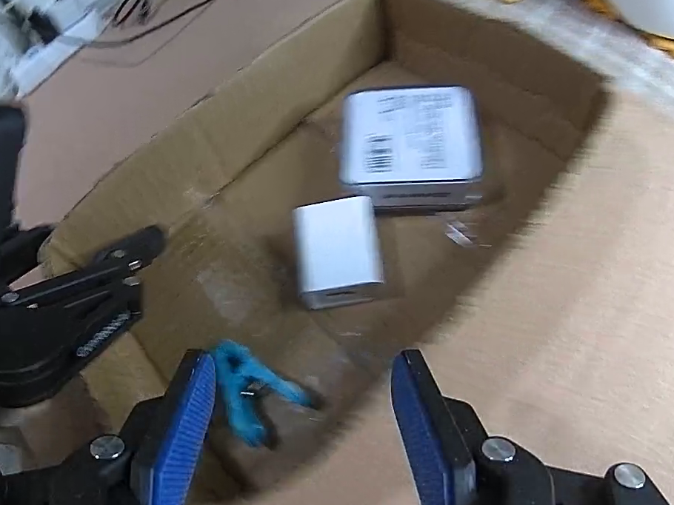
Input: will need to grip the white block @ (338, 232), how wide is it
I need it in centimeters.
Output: 3.8 cm
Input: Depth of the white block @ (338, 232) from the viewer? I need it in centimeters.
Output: 21.7 cm
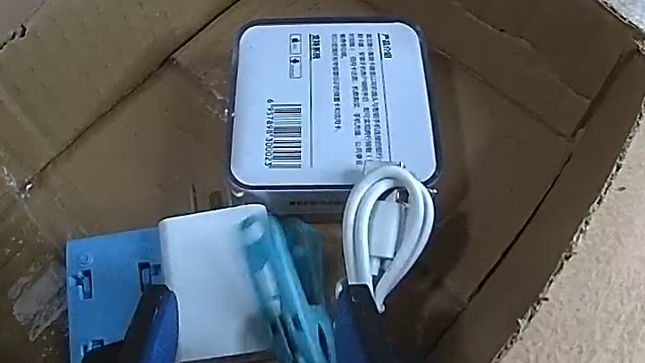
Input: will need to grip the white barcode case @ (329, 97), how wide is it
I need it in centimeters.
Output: 6.9 cm
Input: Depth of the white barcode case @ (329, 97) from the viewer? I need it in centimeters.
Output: 18.3 cm
